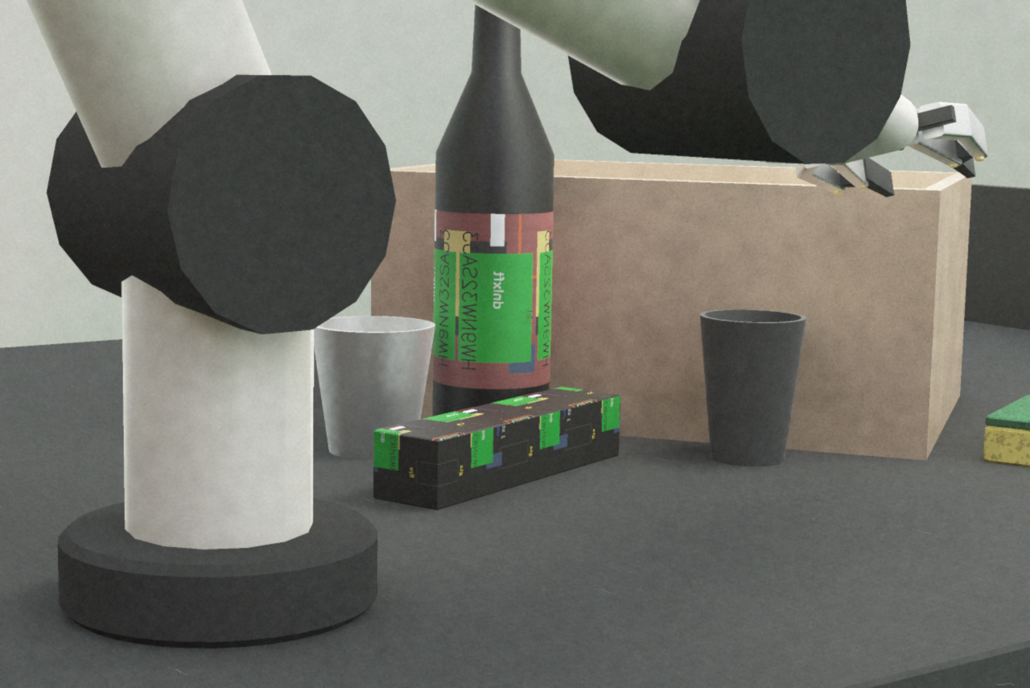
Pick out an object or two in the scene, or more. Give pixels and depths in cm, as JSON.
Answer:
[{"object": "box", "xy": [493, 446], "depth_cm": 101.5}]

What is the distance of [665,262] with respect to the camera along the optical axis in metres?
1.171

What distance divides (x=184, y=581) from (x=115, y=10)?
0.228 m

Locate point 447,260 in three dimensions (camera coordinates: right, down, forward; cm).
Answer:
(-4.3, -5.2, 113.2)

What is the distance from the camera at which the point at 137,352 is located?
2.477 feet

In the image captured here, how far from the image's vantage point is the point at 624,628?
2.529 feet

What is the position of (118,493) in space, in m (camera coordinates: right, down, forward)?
(-0.221, 0.083, 1.003)

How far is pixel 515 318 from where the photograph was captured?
1127 mm

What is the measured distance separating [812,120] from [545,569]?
0.249m

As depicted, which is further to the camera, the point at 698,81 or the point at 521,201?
the point at 521,201

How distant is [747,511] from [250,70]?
0.403m

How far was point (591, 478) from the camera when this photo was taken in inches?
41.93

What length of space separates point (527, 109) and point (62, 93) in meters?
4.352

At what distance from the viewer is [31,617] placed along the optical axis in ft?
2.530

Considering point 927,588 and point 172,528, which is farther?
point 927,588

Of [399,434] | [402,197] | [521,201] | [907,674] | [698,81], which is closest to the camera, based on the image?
[907,674]

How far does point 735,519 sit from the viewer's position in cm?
97.0

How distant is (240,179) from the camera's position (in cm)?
71.3
